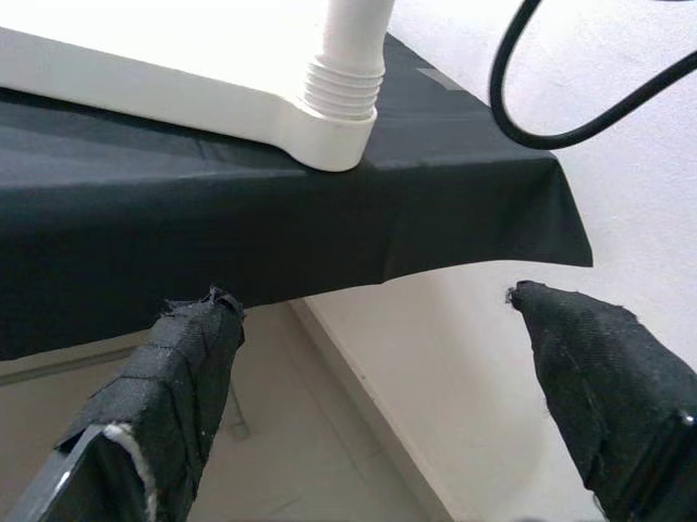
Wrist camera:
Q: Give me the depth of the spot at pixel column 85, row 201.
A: Around 23.9 centimetres.
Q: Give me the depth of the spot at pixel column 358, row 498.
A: Around 83.7 centimetres.
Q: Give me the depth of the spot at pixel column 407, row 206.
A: Around 36.4 centimetres.
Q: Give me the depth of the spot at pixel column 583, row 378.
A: Around 7.7 centimetres.
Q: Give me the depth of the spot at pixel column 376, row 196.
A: Around 34.0 centimetres.
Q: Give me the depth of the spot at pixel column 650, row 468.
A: Around 6.3 centimetres.
